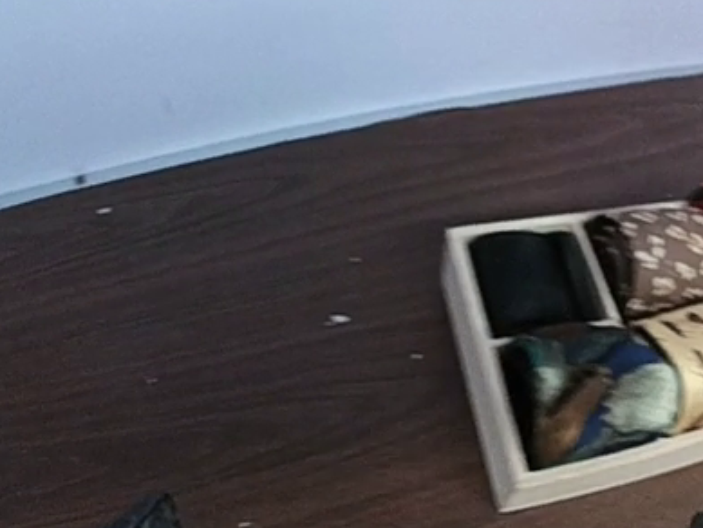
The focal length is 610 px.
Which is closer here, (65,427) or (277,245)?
(65,427)

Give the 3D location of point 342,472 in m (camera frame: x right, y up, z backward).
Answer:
(-0.007, -0.117, -0.330)

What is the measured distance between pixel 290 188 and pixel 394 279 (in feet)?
0.376

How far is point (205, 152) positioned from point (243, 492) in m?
0.286

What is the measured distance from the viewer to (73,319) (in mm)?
399

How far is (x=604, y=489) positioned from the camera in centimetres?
30.8

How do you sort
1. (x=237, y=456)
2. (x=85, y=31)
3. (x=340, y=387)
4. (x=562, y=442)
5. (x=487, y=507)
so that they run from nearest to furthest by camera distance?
(x=562, y=442) → (x=487, y=507) → (x=237, y=456) → (x=340, y=387) → (x=85, y=31)

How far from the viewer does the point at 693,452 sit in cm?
28.8

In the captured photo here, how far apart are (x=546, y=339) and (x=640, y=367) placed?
0.047 metres

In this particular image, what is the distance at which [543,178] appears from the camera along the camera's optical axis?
0.454m

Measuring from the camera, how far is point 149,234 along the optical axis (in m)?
0.441

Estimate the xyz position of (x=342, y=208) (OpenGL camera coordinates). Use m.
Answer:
(-0.007, 0.040, -0.446)

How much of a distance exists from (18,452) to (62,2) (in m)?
0.305

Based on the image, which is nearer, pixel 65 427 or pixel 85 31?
pixel 65 427

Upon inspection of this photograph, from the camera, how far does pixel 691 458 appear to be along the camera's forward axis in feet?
0.989

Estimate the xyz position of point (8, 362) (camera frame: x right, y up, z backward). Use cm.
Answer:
(-24.1, -7.1, -38.0)

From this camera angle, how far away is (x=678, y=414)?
26.3 cm

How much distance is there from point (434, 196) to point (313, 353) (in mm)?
154

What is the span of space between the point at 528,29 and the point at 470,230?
245 millimetres

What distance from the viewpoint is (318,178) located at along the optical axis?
1.527 ft

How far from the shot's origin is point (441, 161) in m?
0.469

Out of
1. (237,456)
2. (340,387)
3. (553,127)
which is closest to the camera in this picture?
(237,456)

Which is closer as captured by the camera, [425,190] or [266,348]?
[266,348]
